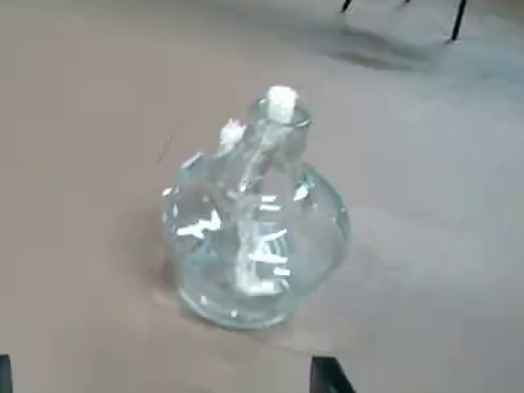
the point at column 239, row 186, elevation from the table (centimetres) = 5.4
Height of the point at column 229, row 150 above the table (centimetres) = 6.4
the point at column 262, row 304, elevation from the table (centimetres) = 1.6
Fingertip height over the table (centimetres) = 4.3
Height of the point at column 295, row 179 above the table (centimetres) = 6.1
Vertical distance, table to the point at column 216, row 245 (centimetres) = 2.9
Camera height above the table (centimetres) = 18.4
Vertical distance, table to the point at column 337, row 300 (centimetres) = 0.0
